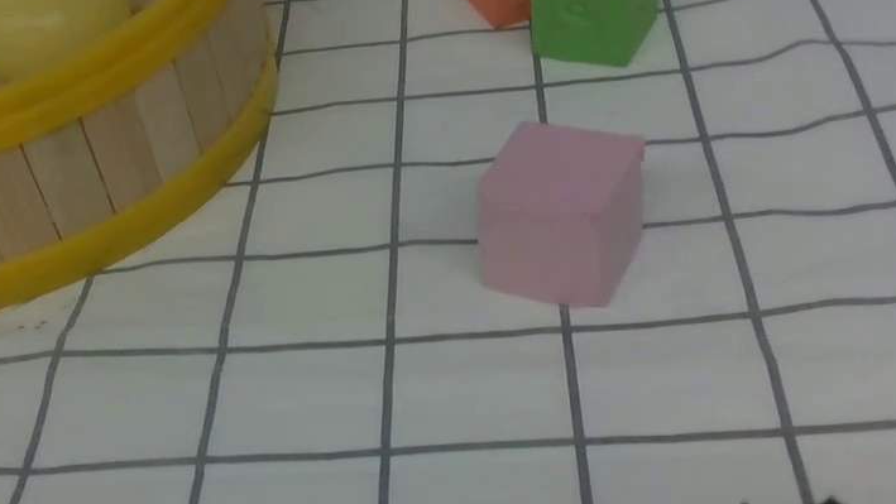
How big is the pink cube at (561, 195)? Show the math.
Real span: about 4.7 cm
Edges: (546, 301), (571, 127)
Apparent span = sqrt((571 - 546)^2 + (301 - 127)^2) = 176 px
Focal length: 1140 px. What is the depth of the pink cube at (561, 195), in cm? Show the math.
Depth = focal length * real span / apparent span = 1140 * 4.7 / 176 = 30.4 cm
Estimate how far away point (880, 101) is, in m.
0.353
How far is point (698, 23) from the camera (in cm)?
40.2
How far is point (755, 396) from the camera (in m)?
0.278
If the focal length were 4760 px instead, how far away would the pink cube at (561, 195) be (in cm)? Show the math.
Depth = focal length * real span / apparent span = 4760 * 4.7 / 176 = 127.1 cm
